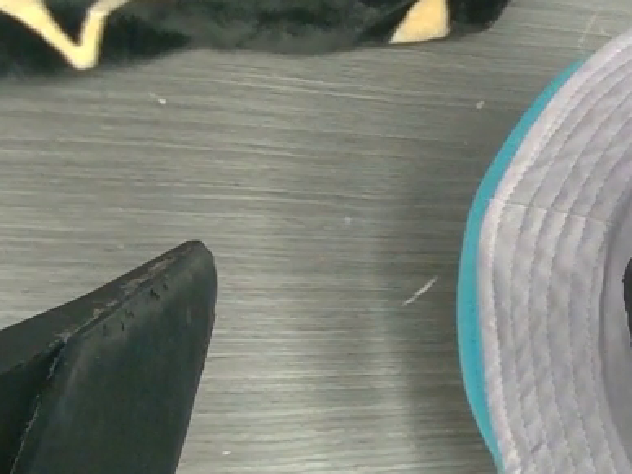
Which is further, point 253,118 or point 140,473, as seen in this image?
point 253,118

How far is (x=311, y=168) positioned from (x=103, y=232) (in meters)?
0.112

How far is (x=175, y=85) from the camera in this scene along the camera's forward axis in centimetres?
40.3

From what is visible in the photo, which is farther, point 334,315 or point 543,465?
point 334,315

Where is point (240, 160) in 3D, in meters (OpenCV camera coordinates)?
(-0.040, -0.043, 0.396)

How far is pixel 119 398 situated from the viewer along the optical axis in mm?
111

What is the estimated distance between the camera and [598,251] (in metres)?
0.218

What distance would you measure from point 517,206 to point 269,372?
179 mm

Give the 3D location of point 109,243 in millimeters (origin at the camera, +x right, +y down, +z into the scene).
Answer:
(-102, 2, 378)

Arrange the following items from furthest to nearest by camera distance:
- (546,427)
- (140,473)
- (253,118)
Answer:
1. (253,118)
2. (546,427)
3. (140,473)

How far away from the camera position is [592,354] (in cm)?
21.8

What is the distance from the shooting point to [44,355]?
3.71 inches

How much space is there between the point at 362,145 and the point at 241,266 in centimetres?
9.7

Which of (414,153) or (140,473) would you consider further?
(414,153)

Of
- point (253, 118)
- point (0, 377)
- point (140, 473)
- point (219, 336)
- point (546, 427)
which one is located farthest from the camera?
point (253, 118)

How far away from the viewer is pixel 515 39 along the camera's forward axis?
43.6 centimetres

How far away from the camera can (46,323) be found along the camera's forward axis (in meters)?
0.107

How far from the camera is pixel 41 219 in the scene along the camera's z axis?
37.8cm

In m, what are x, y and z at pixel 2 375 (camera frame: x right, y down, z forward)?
(-0.034, 0.015, 0.086)

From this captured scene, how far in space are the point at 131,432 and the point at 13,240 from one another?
0.286 meters

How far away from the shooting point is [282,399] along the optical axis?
1.207ft

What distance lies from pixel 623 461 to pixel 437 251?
0.193 m

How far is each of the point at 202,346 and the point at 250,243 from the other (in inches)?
9.32
